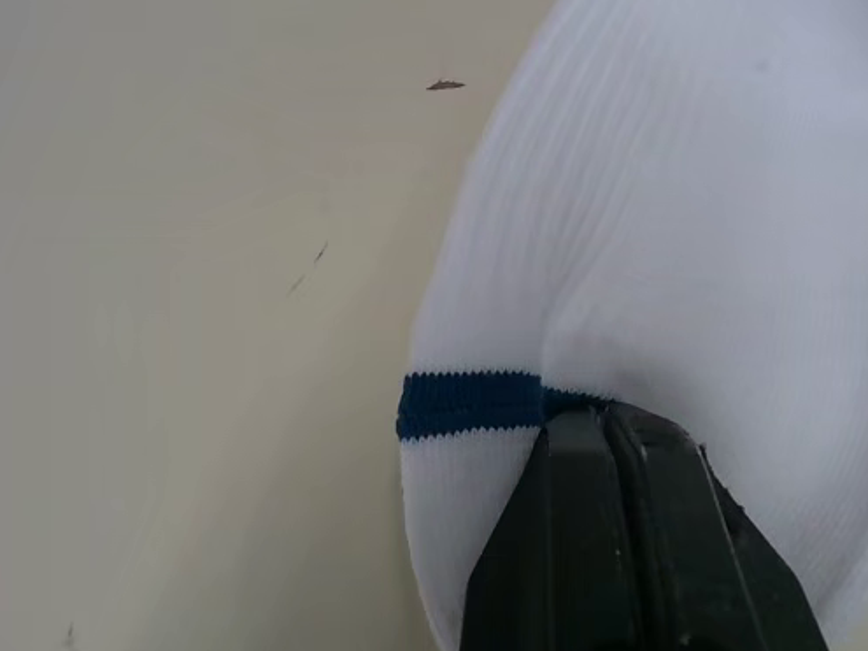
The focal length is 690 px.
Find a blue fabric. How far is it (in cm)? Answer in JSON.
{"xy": [442, 402], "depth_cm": 8.5}
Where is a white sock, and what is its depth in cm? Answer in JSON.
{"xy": [704, 230], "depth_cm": 10.3}
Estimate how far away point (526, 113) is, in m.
0.101
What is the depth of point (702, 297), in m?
0.101
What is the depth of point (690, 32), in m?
0.112
